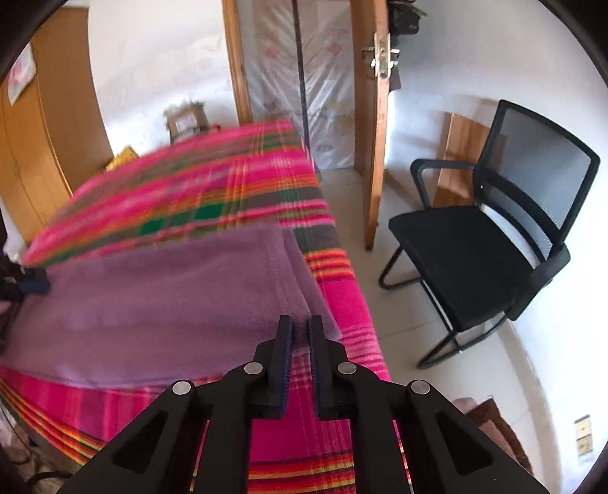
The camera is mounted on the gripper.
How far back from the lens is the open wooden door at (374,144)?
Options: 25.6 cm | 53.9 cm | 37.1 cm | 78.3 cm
78.3 cm
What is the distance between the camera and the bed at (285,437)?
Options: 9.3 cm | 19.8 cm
9.3 cm
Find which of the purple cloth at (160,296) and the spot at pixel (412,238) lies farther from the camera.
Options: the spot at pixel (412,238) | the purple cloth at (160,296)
the spot at pixel (412,238)
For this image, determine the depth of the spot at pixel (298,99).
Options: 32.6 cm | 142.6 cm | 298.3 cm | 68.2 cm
142.6 cm
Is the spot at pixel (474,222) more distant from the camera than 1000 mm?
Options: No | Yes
No
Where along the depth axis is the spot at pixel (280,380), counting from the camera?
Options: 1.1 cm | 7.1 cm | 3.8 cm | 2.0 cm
7.1 cm
